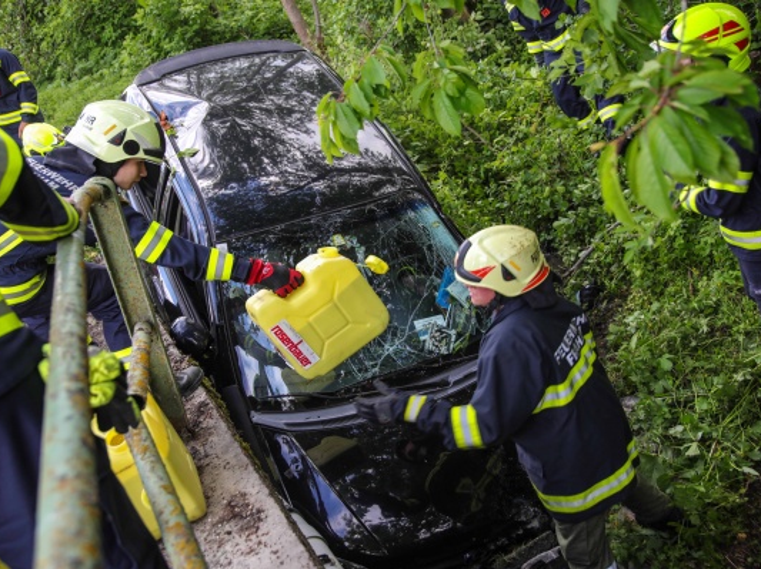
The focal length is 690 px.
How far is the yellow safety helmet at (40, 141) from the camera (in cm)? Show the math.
Opposite edges: (21, 139), (64, 139)
Physical size ≈ 26.2 cm
Apparent size = 64 - 21 = 43 px
Distance from the camera = focal length × physical size / apparent size = 690 × 26.2 / 43 = 420.4 cm
